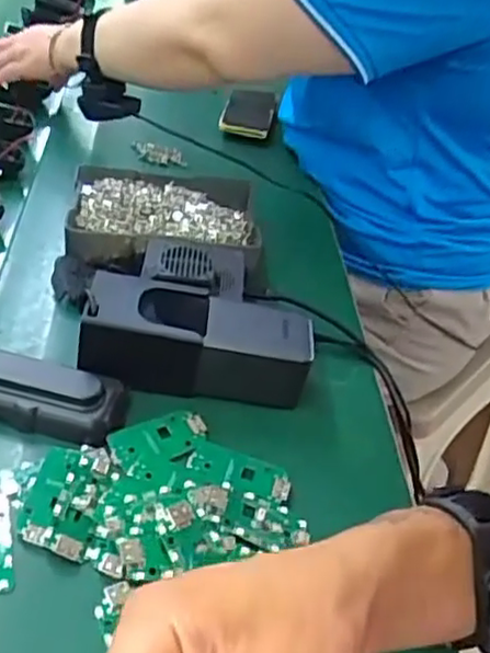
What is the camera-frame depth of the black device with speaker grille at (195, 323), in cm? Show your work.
Edge pixels: (81, 311), (313, 338)
Actual size across the line of sight ≈ 17.1 cm
Size in the image = √((313 − 81)² + (338 − 311)²) = 234 px
Focal length ≈ 710 px
Distance from the camera = focal length × actual size ÷ size in the image = 710 × 17.1 ÷ 234 = 51.9 cm
